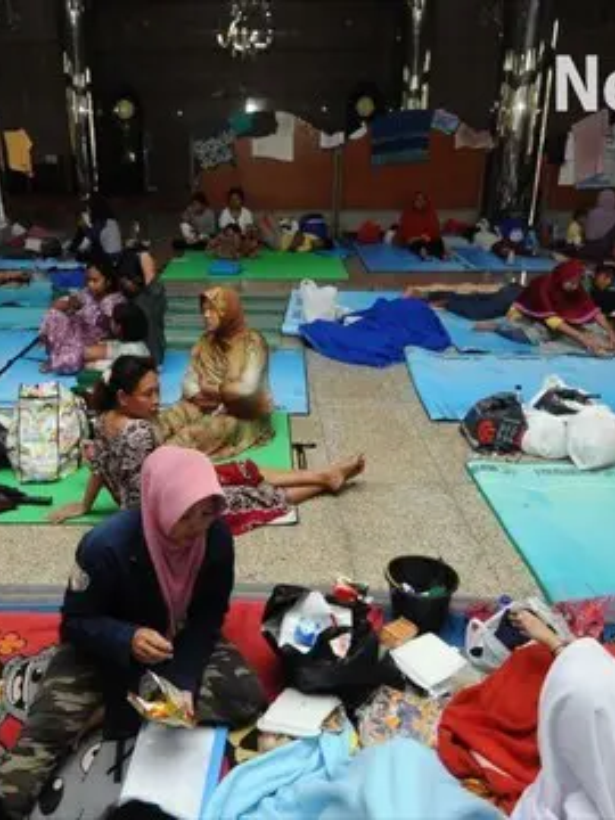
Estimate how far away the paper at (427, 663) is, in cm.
298.2
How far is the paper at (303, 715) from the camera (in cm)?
274.8
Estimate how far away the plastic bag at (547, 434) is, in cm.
485.5
